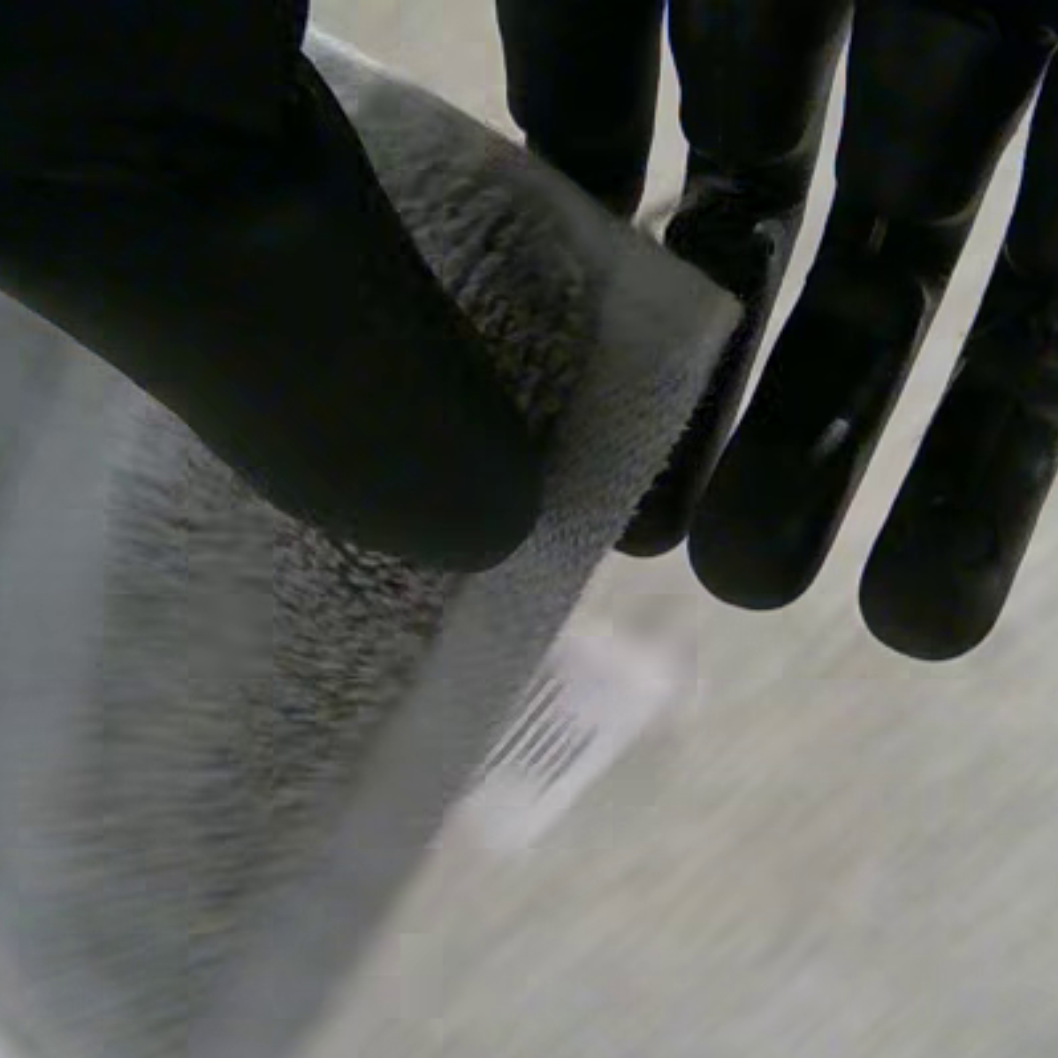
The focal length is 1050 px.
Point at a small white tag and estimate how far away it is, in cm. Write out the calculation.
Location: (603, 688)
Edge pixels: (469, 828), (640, 643)
Apparent size = √((640 − 469)² + (828 − 643)²) = 252 px
Physical size ≈ 14.8 cm
Distance from the camera = focal length × physical size / apparent size = 1050 × 14.8 / 252 = 61.7 cm
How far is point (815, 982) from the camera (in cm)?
56.9
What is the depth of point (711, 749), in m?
0.604
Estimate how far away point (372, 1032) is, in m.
0.594
